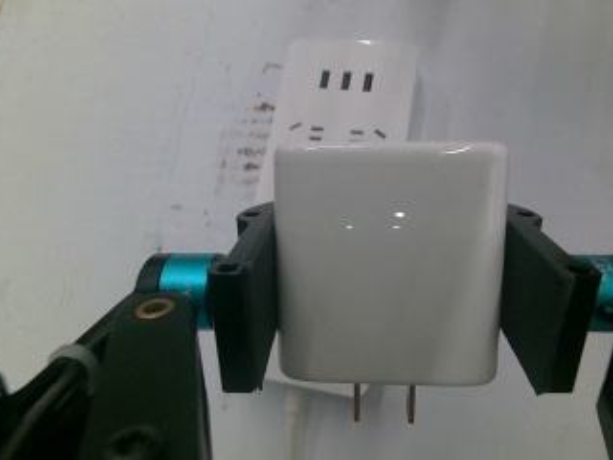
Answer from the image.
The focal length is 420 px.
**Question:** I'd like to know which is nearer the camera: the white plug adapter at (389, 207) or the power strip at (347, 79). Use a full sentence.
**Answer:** Checking the white plug adapter at (389, 207) against the power strip at (347, 79), the one with less depth is the white plug adapter.

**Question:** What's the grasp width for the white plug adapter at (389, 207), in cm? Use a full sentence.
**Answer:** Edge to edge, the white plug adapter at (389, 207) spans 4.8 centimeters.

